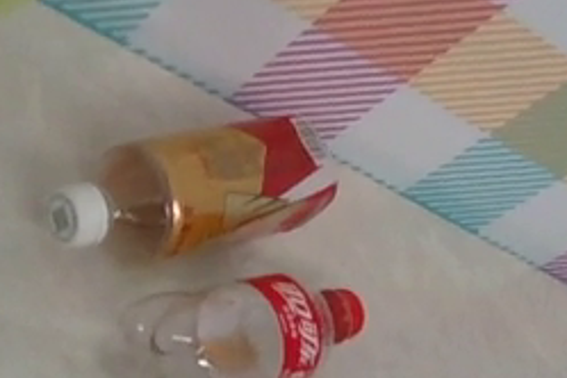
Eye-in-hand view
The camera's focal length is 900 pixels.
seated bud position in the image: No seated bud in this image.
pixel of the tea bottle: 194,190
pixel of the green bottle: Green bottle not found.
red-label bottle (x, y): 249,344
